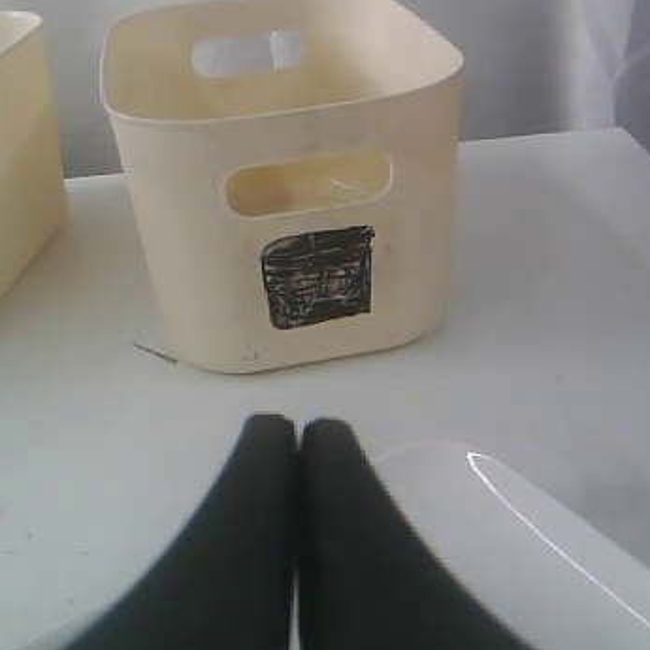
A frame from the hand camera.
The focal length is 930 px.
### Find the gripper-frame vertical offset from the pointing axis to the square plate @ (583,573).
[A] down 0.165 m [B] up 0.165 m
[A]

### What's the forward offset of the square plate @ (583,573) from the fingertips along the tool axis?
[A] 0.284 m [B] 0.461 m [C] 0.175 m
[C]

### how far is the square plate @ (583,573) off the gripper centerline, left or right?
[A] right 0.107 m [B] left 0.107 m
[A]

